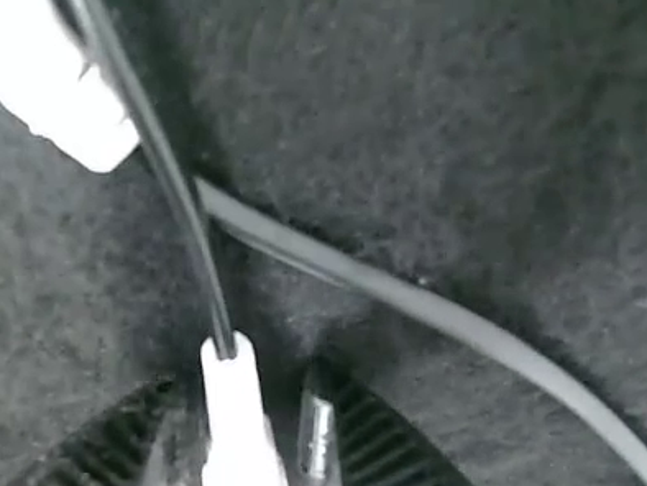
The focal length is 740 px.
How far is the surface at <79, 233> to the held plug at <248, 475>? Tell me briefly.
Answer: Around 4.5 centimeters.
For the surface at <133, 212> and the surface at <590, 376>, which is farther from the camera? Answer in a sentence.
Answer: That's the surface at <590, 376>.
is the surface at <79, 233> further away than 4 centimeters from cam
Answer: yes
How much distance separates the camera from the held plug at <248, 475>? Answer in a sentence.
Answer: The depth is 11.1 centimeters.
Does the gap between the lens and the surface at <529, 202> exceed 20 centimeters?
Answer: no
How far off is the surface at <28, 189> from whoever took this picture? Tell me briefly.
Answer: Roughly 9.0 centimeters.
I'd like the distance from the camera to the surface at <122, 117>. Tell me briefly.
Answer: About 8.4 centimeters.
